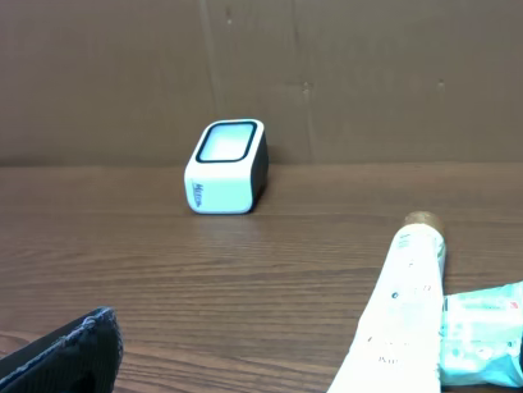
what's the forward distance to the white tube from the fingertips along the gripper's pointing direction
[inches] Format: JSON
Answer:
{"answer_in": 4}
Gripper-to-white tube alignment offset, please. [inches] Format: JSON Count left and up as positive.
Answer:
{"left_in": -2, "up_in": -6}
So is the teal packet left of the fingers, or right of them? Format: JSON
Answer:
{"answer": "right"}
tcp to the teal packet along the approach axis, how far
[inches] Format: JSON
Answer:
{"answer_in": 6}
